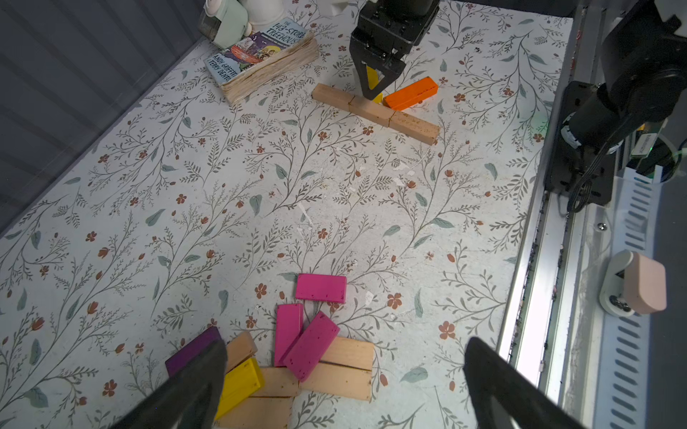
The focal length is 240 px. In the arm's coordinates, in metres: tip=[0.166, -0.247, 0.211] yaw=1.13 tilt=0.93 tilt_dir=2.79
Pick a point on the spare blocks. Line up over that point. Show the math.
Spare blocks: at (322, 288)
Going straight down, the gripper lands at: (363, 344)
Offset right in the picture ≈ -0.046 m
Offset up in the picture ≈ 0.056 m
Picture right, in the arm's axes = (cos(yaw), sin(yaw)) = (cos(1.13), sin(1.13)) = (0.427, 0.904)
Picture up, in the arm's axes = (-sin(yaw), cos(yaw)) = (-0.904, 0.427)
Move = offset right × picture right + offset up × picture up = -0.046 × (0.427, 0.904) + 0.056 × (-0.904, 0.427) = (-0.070, -0.018) m
Target = tip + move = (0.166, -0.247) + (-0.070, -0.018) = (0.096, -0.265) m
Distance to move = √((-0.070)² + (-0.018)²) = 0.072 m
Lined up before moving (within 0.02 m)? 0.072 ≥ 0.02, so no
